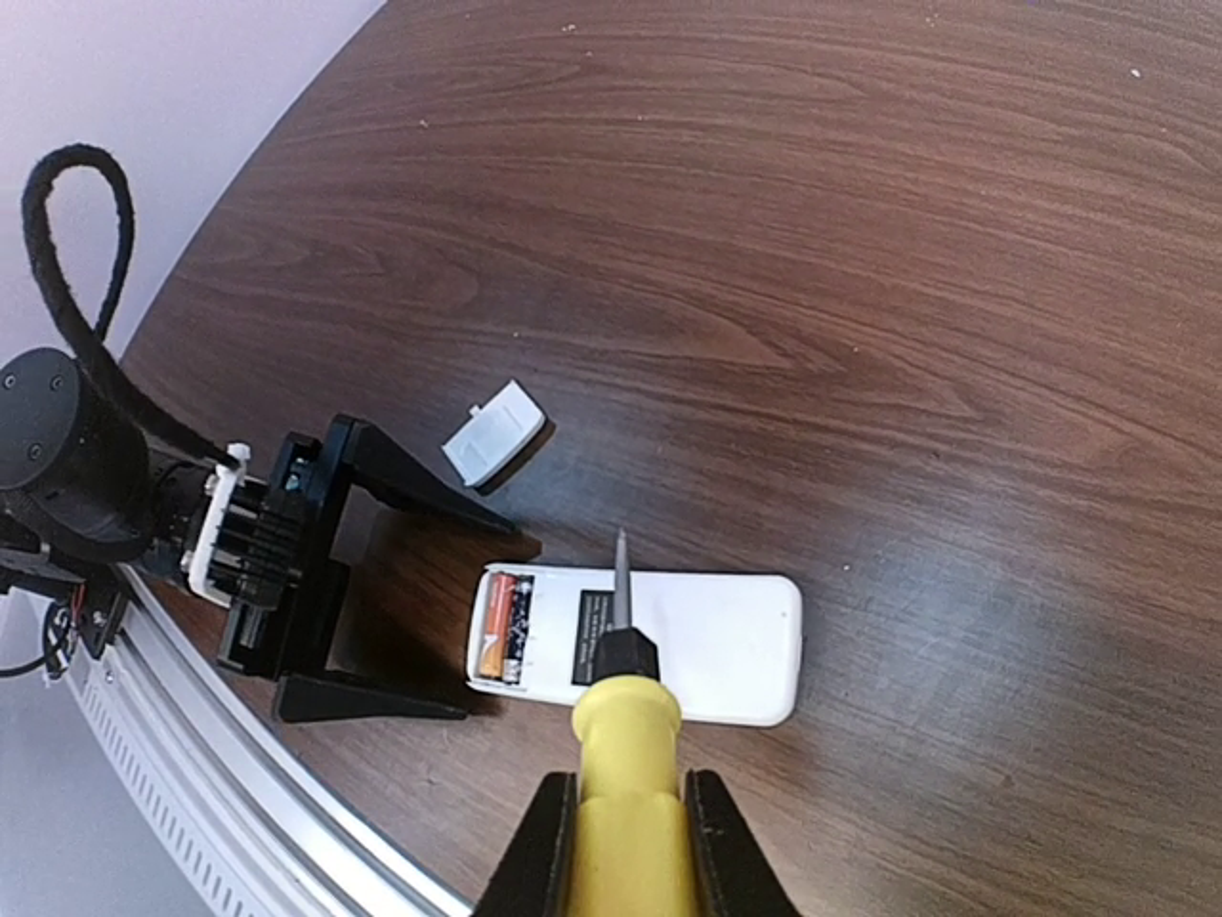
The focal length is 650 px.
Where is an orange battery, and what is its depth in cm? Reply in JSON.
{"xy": [503, 583], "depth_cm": 25.8}
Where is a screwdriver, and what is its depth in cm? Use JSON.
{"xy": [634, 870], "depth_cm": 6.5}
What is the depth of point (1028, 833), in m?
0.169
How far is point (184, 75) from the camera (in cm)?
50.2
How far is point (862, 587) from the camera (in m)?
0.226
